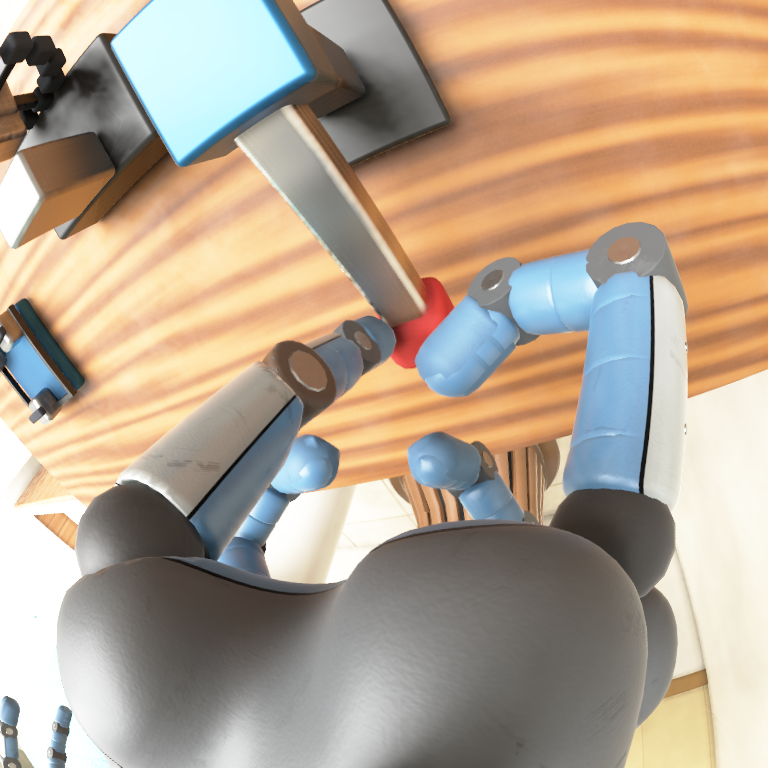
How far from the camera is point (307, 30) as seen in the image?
0.079 m

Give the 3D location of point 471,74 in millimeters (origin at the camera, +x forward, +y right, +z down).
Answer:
(179, 53, -187)

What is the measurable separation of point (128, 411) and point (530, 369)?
45.6cm

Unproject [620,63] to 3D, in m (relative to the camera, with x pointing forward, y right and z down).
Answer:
(0.152, 0.149, -0.202)

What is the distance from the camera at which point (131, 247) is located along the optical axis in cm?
27.7

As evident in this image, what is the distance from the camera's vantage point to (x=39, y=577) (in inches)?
79.97

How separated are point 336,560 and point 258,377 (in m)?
2.380

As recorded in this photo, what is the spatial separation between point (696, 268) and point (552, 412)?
18.0cm

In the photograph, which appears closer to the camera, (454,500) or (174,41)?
(174,41)

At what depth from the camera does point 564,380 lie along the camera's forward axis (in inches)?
12.09

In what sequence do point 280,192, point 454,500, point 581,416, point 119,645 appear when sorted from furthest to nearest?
point 454,500 > point 280,192 > point 581,416 > point 119,645

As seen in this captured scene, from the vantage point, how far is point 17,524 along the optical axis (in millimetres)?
2021

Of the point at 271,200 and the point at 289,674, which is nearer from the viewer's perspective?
the point at 289,674

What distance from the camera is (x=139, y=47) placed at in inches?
2.58

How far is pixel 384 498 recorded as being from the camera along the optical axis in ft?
6.117

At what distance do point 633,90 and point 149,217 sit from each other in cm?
36.9

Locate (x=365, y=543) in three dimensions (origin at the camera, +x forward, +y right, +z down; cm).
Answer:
(218.4, -11.0, 95.0)

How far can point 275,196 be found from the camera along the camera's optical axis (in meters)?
0.244

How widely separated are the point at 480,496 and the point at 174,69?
18.7cm

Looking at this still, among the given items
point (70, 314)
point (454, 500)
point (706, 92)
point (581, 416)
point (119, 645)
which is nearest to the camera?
point (119, 645)

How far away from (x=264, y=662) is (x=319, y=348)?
90mm

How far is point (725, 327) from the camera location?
24.7cm
